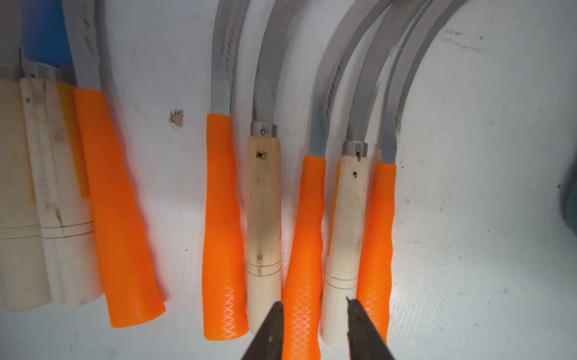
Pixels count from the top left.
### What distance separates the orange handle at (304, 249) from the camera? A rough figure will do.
Around 14 cm

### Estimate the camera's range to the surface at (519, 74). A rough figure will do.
Around 15 cm

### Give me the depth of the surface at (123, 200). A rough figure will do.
Around 13 cm

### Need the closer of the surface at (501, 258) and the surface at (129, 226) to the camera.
The surface at (129, 226)

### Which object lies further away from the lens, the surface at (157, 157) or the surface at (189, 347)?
The surface at (189, 347)

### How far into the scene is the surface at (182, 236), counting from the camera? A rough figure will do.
Around 15 cm

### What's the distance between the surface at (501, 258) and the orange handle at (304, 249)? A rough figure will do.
Around 17 cm

